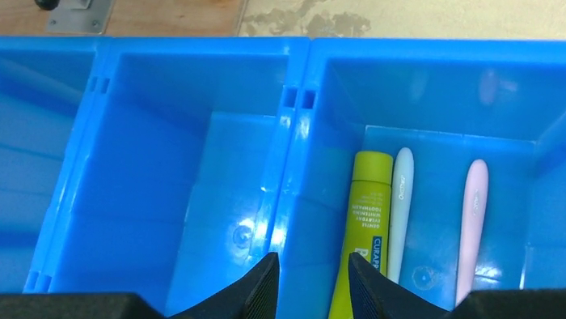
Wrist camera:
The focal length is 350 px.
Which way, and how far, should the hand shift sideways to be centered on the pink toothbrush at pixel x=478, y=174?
right: 11.7 cm
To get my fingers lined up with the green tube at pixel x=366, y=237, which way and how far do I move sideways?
right: 3.6 cm
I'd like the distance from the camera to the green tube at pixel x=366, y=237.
24.5 cm
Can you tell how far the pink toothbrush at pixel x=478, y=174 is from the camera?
24.9 cm
